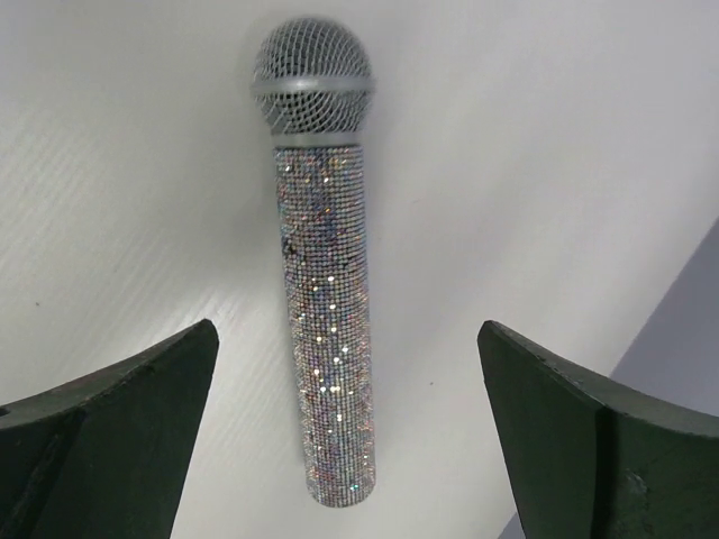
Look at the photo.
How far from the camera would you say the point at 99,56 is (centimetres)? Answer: 17.1
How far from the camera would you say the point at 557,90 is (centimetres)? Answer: 25.6
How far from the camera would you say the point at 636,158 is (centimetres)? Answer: 29.4
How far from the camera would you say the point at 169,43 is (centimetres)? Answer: 17.9
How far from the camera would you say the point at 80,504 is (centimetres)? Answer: 7.5
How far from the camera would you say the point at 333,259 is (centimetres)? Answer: 18.8
